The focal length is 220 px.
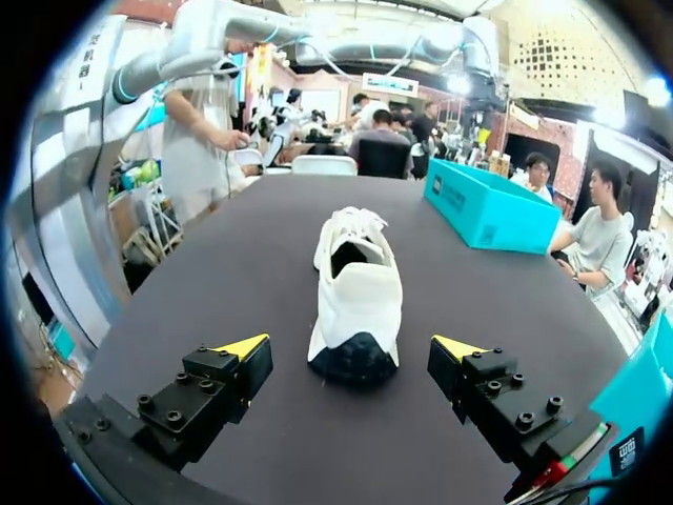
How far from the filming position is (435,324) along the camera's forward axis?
0.861 feet

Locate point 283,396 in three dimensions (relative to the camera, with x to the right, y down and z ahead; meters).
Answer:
(-0.064, 0.129, 0.173)

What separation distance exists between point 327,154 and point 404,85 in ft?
19.609

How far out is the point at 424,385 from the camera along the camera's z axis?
19.0 centimetres

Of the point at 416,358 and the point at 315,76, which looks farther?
the point at 315,76

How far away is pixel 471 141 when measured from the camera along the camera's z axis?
3560 mm

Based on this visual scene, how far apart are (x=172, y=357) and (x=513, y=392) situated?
300 millimetres

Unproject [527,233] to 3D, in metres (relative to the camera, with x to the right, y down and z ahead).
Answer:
(0.438, -0.064, 0.420)

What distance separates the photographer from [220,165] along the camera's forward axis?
80.6 cm

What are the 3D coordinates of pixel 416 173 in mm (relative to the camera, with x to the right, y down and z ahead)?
(822, -1073, 2542)

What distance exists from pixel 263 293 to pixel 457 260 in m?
0.351

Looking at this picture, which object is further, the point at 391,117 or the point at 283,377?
the point at 391,117

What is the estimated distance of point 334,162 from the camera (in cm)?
129.6

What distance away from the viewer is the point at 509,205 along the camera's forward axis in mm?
381

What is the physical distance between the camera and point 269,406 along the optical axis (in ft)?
0.527

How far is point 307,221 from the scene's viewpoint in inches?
19.39

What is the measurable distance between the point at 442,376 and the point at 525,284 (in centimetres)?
39.6

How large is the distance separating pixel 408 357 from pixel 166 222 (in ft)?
7.389

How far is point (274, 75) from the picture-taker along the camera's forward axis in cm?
382.2

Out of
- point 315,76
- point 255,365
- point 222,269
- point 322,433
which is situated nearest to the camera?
point 255,365

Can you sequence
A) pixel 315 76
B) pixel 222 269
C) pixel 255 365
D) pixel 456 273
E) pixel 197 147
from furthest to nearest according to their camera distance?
pixel 315 76 → pixel 197 147 → pixel 456 273 → pixel 222 269 → pixel 255 365

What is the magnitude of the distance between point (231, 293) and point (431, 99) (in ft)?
23.328

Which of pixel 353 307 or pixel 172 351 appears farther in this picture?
pixel 172 351
